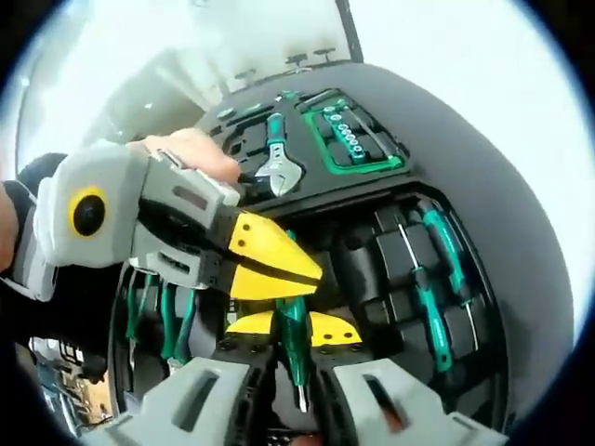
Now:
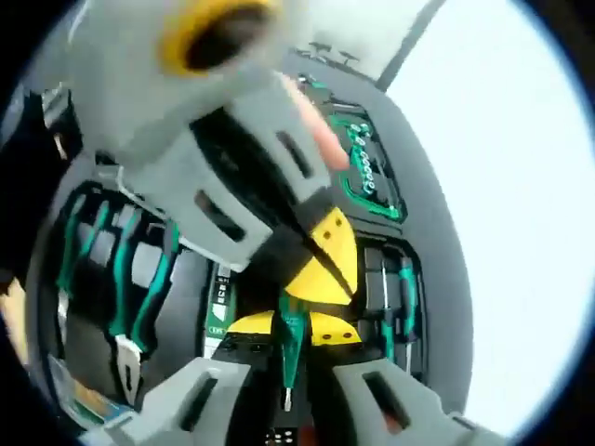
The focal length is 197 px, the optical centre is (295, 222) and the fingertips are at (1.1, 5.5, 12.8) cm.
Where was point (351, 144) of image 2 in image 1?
[330, 125]
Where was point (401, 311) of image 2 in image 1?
[441, 266]
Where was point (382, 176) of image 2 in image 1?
[371, 134]
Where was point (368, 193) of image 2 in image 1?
[359, 158]
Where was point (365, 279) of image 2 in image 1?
[378, 244]
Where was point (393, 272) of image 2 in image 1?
[418, 222]
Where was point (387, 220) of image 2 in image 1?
[386, 172]
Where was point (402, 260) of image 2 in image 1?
[420, 205]
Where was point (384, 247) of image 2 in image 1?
[397, 200]
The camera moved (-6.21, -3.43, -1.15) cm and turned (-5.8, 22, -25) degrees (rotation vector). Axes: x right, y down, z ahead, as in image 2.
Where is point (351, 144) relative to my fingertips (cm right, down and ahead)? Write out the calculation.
In image 1: (330, 125)
Lens distortion: small
Corrected for the turn = (330, 125) rotated by (5.8, -22, 25) degrees = (299, 112)
Parallax in x = 299 - 351 = -52 px
Pixels from centre = 299 - 295 = 4 px
Depth = (focal length × move right - pixels from centre × move ahead) / parallax = (197 × (-6.21) - 4 × (-1.15)) / (-52) = (-1223.37 - (-4.6)) / (-52) = -1218.77 / (-52) = 23.4 cm
Right of the camera ≈ 7.3 cm
Down from the camera ≈ -10.2 cm
Offset = (right, down, depth) - fingertips = (7.3, -10.2, 23.4) - (1.1, 5.5, 12.8) = (6.2, -15.7, 10.6) cm
Between the fingers? no
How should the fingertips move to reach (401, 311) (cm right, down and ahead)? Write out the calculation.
In image 1: (441, 266)
Lens distortion: large, but it mostly cancels out here
Corrected for the turn = (441, 266) rotated by (5.8, -22, 25) degrees = (325, 273)
Parallax in x = 325 - 401 = -76 px
Pixels from centre = 325 - 295 = 30 px
Depth = (focal length × move right - pixels from centre × move ahead) / parallax = (197 × (-6.21) - 30 × (-1.15)) / (-76) = (-1223.37 - (-34.5)) / (-76) = -1188.87 / (-76) = 15.6 cm
Right of the camera ≈ 10.1 cm
Down from the camera ≈ 8.6 cm
Offset = (right, down, depth) - fingertips = (10.1, 8.6, 15.6) - (1.1, 5.5, 12.8) = (9.0, 3.1, 2.8) cm
Between the fingers? no
